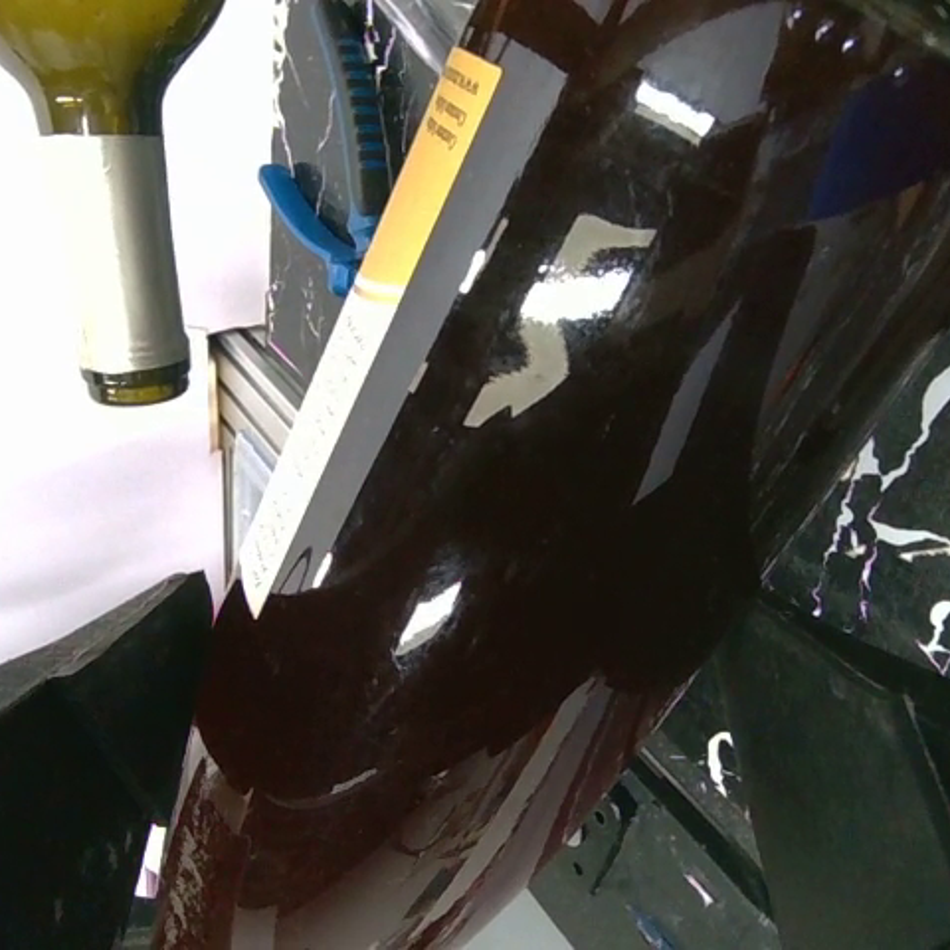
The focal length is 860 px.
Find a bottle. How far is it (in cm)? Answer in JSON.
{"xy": [713, 183], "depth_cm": 8.2}
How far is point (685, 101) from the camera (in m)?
0.080
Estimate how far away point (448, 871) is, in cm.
12.1
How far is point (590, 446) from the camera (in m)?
0.094
